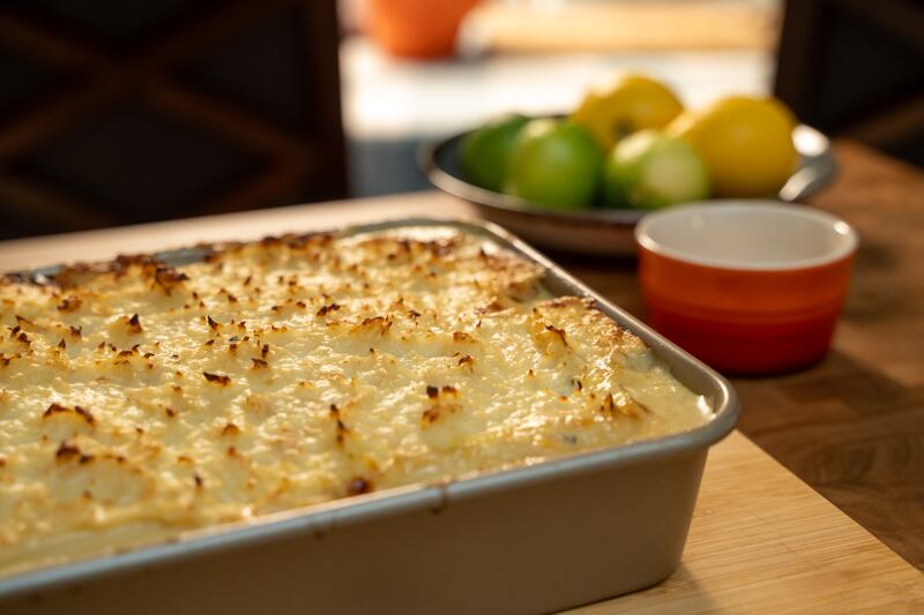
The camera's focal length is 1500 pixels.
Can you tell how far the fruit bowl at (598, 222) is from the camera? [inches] 31.2
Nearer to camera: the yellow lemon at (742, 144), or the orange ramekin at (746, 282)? orange ramekin
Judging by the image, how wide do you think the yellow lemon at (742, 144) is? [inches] 2.8
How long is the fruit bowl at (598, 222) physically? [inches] 8.6
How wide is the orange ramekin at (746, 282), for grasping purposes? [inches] 3.9
